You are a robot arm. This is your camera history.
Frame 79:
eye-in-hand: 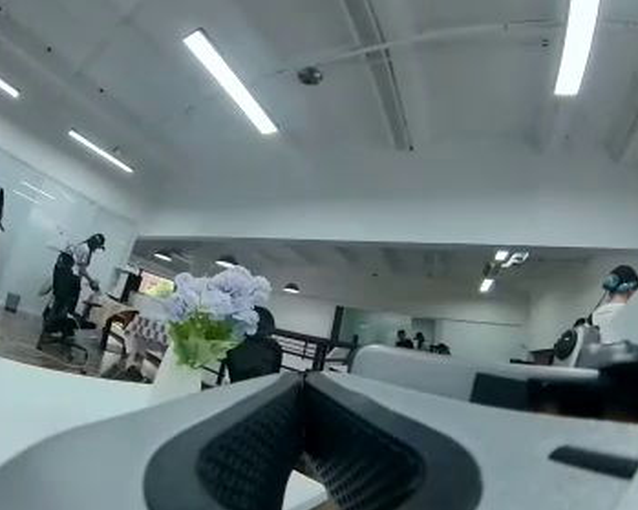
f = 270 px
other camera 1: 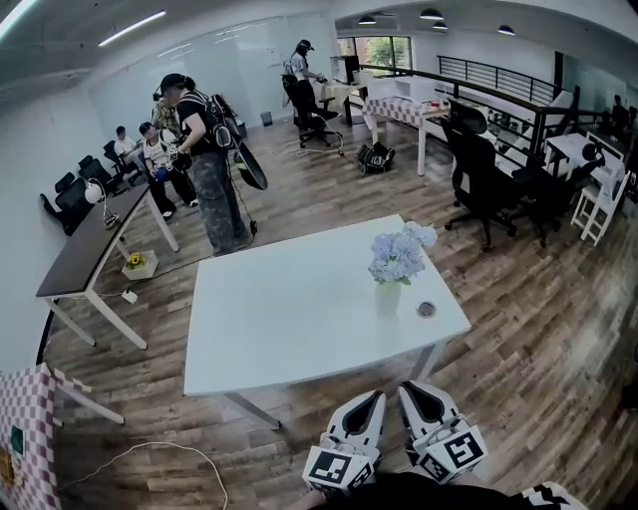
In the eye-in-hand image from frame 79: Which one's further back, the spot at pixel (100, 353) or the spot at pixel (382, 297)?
The spot at pixel (382, 297)
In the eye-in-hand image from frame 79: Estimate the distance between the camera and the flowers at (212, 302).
0.35 m
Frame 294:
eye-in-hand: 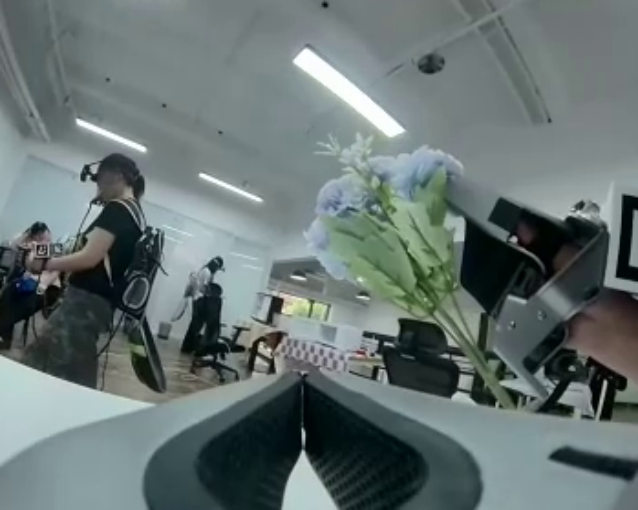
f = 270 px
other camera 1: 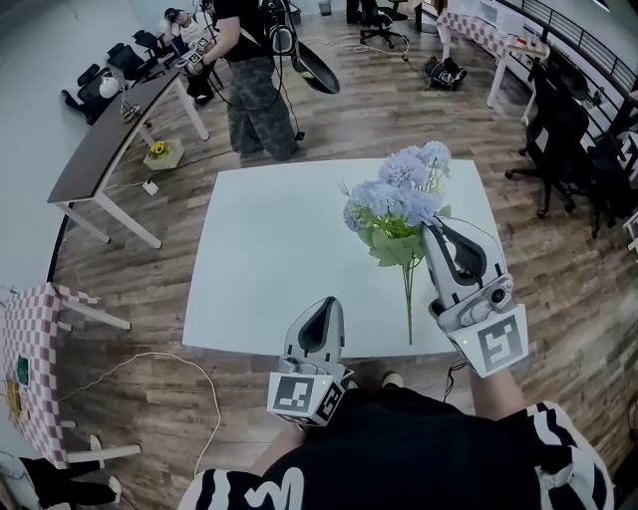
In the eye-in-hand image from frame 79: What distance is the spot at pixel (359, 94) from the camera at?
2.91 m
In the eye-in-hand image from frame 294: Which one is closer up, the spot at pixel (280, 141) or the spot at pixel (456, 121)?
The spot at pixel (456, 121)
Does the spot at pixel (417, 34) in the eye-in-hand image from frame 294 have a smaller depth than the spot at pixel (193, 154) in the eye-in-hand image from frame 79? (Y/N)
Y
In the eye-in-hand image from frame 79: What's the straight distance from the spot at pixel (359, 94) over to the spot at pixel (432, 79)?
0.85 m
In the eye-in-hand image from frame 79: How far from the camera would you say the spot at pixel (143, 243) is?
5.62 m
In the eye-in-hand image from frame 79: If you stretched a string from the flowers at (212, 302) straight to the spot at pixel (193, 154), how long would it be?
5.35 m
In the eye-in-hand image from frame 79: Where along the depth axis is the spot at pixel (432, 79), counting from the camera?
2.44 m
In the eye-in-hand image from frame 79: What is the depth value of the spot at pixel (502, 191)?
2.81 m
